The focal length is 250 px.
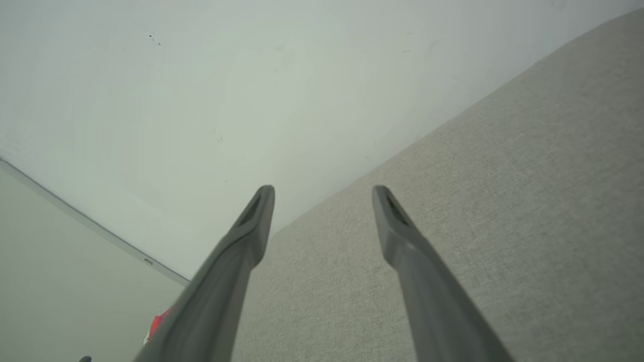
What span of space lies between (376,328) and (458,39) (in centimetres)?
54.9

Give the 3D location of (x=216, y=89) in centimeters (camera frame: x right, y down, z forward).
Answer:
(-26.2, -22.3, 61.0)

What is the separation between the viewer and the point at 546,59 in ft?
1.108

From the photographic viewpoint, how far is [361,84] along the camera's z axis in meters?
0.560

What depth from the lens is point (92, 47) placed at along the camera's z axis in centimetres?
59.8

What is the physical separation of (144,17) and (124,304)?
95.9 centimetres

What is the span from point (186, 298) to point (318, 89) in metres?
0.570

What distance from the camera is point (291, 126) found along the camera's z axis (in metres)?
0.635

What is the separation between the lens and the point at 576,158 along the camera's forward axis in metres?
0.201

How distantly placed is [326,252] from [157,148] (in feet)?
2.146

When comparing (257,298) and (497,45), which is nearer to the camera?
(257,298)

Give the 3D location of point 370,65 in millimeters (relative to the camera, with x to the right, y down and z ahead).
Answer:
(109, -249, 536)

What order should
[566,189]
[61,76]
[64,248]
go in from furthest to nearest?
[64,248] → [61,76] → [566,189]

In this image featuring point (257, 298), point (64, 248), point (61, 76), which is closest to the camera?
point (257, 298)

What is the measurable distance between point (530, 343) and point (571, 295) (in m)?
0.041

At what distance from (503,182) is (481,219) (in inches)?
1.82

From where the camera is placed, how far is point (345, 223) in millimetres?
383

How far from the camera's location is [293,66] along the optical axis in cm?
55.7

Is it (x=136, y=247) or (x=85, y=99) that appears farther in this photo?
(x=136, y=247)

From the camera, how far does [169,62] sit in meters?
0.591

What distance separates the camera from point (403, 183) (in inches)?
13.81

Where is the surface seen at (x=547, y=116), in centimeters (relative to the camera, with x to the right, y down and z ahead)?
(24.1, -6.6, 25.2)

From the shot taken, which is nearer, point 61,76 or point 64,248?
point 61,76
